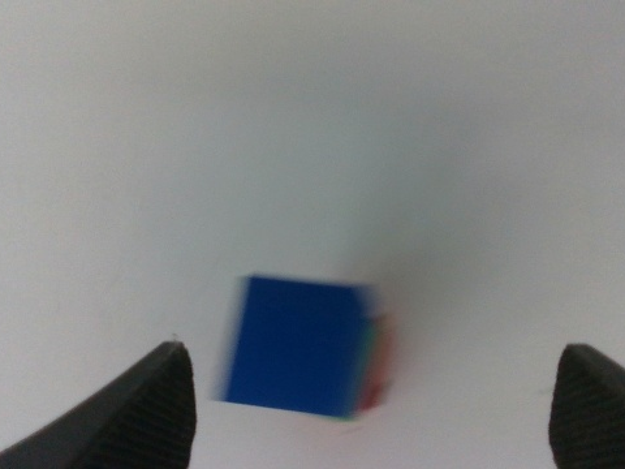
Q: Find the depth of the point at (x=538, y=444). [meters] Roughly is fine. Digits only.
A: 0.34
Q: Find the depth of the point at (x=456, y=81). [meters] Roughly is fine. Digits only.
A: 0.41
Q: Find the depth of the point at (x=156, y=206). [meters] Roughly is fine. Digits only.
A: 0.41
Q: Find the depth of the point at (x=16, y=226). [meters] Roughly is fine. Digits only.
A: 0.41
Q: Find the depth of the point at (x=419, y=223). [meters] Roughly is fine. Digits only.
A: 0.38
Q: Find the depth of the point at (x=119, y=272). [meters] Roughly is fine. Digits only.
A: 0.39
